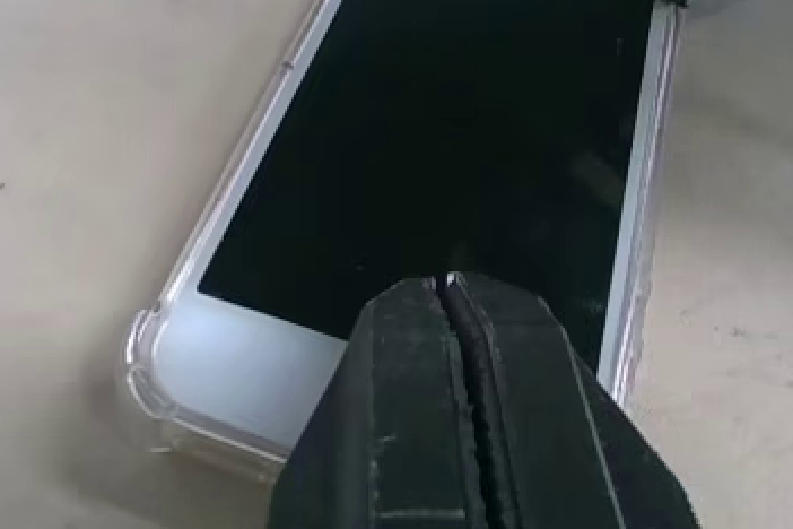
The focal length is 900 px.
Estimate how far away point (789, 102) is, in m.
0.148
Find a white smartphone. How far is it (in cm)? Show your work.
Position in the image: (459, 116)
Opposite edges: (261, 109), (638, 319)
Apparent size = √((638 - 261)² + (319 - 109)²) = 432 px
Real size ≈ 6.2 cm
Depth = focal length · real size / apparent size = 900 · 6.2 / 432 = 12.9 cm
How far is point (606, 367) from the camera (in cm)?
11.5
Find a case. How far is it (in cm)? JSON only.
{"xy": [163, 426], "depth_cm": 10.4}
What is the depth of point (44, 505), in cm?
9.7
